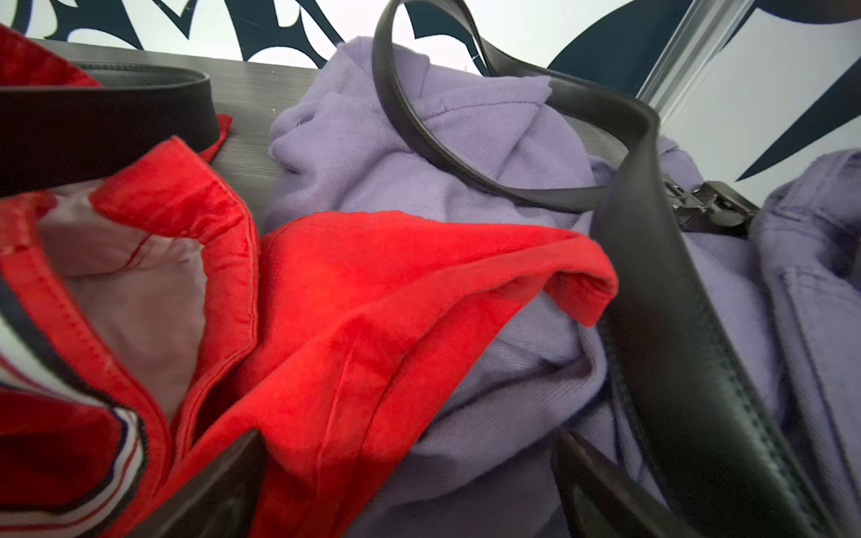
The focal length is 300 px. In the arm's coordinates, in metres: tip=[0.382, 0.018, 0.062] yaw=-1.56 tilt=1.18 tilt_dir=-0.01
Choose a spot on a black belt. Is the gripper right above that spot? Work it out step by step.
Black belt: pixel (76, 133)
Where the gripper would land: (417, 448)
Error right in the image ≈ -0.140 m
Error up in the image ≈ 0.093 m
Image right, in the arm's axes = (cos(yaw), sin(yaw)) = (cos(-1.56), sin(-1.56)) = (0.011, -1.000)
Image up, in the arm's axes = (-sin(yaw), cos(yaw)) = (1.000, 0.011)
Move = error right × image right + error up × image up = -0.140 × (0.011, -1.000) + 0.093 × (1.000, 0.011) = (0.091, 0.141) m
New position = tip + move = (0.382, 0.018) + (0.091, 0.141) = (0.473, 0.159) m
Distance to move = √(0.091² + 0.141²) = 0.168 m
Lined up (within 0.02 m)? 0.168 ≥ 0.02, so no
